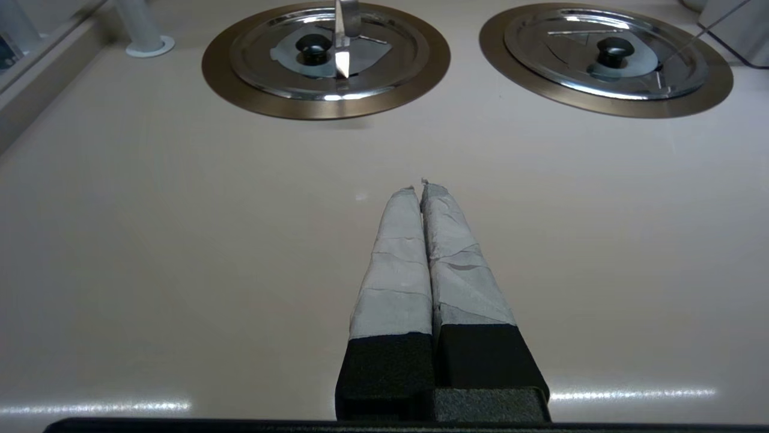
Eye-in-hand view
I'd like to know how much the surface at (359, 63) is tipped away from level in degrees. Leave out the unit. 2
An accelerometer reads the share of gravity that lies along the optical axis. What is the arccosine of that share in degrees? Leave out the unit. 41
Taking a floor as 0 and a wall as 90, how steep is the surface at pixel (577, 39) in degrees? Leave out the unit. 1
